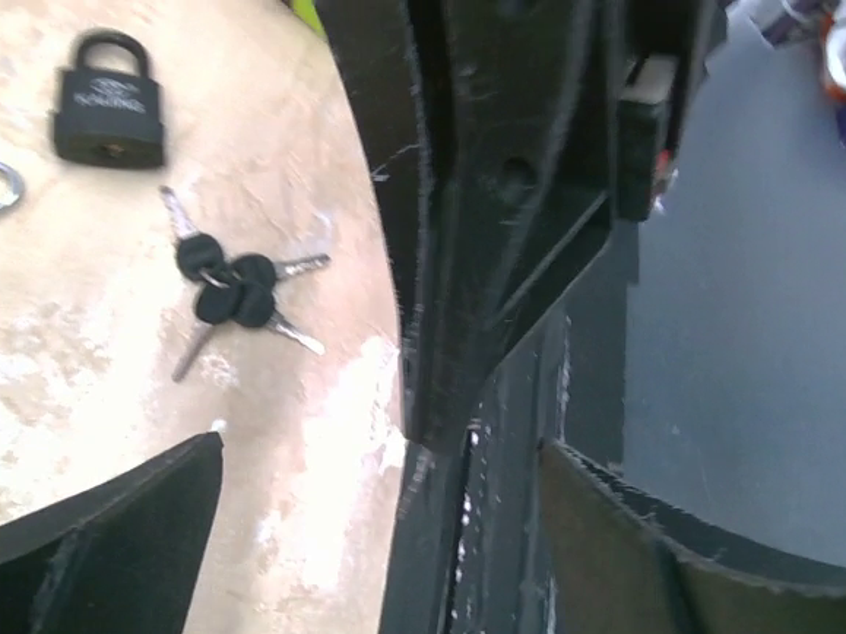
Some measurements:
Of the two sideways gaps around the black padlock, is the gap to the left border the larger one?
no
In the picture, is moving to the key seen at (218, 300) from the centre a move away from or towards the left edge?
towards
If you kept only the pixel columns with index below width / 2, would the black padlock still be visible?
yes
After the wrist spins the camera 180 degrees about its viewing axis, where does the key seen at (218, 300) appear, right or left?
right
